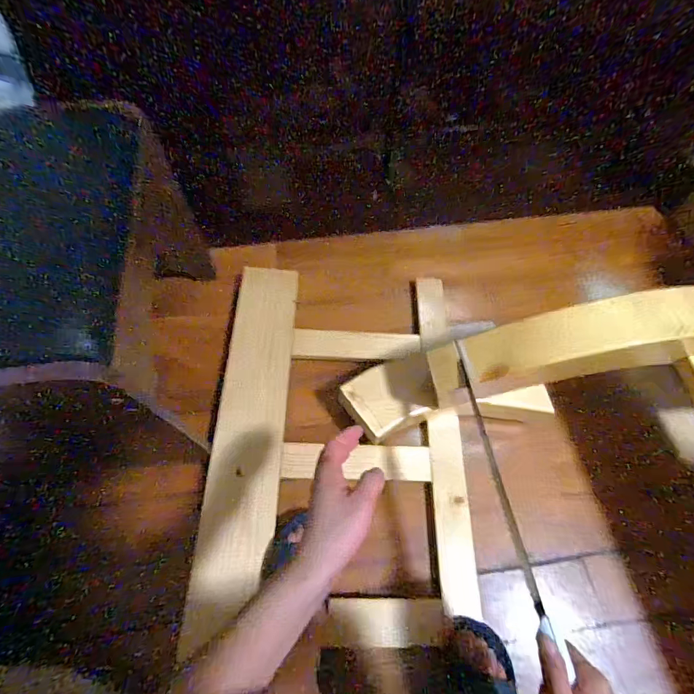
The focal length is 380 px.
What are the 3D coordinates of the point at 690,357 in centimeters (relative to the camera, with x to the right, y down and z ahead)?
(47.7, 1.5, 53.0)

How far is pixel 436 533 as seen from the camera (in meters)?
0.607

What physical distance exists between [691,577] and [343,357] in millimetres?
622

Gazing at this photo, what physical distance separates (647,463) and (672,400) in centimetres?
11.3

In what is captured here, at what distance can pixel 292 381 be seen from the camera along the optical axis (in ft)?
2.344

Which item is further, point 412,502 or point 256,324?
point 256,324

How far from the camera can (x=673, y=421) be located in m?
0.563

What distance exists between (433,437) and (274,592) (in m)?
0.422

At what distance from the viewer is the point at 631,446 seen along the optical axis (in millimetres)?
621

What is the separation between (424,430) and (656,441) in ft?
1.157

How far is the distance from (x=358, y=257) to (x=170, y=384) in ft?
1.478

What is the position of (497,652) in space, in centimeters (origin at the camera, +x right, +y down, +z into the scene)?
(20.4, 41.2, 51.6)

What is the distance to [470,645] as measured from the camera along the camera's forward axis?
520mm

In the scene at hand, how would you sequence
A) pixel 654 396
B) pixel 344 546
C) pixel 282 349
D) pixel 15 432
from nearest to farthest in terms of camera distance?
1. pixel 344 546
2. pixel 15 432
3. pixel 654 396
4. pixel 282 349

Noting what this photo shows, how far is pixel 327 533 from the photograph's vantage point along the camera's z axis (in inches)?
12.78

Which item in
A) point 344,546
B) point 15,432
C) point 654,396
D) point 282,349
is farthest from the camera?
point 282,349

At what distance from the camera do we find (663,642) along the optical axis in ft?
1.864

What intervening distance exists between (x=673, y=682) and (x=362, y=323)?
0.748m

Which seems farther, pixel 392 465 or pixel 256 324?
pixel 256 324

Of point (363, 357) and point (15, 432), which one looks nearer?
point (15, 432)

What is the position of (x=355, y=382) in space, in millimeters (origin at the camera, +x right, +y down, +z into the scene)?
(14, 59, 637)

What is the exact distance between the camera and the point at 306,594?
1.017ft

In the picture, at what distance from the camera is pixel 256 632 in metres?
0.294
